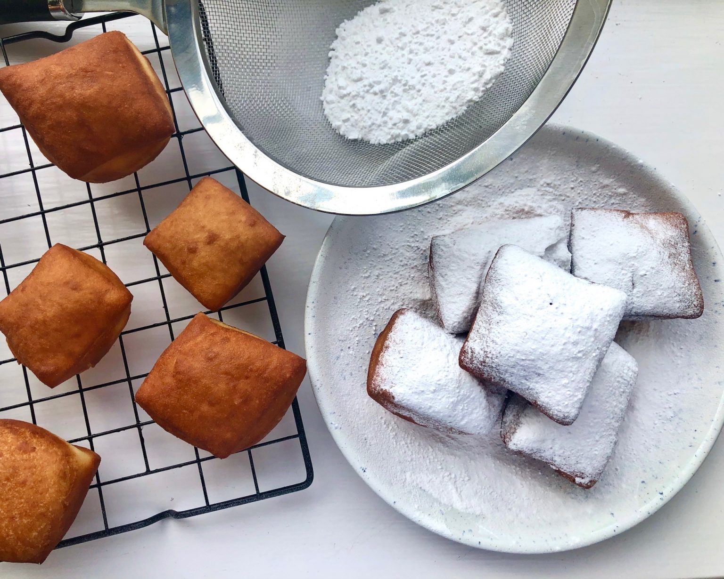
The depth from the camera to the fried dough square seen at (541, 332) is 40.0 centimeters.
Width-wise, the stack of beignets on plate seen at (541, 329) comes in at 17.6 centimeters.
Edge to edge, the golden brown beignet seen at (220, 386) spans 7.1 centimeters.
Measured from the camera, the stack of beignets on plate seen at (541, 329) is 40.0 centimeters away.
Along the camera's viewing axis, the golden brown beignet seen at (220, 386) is 41.9 centimeters out.
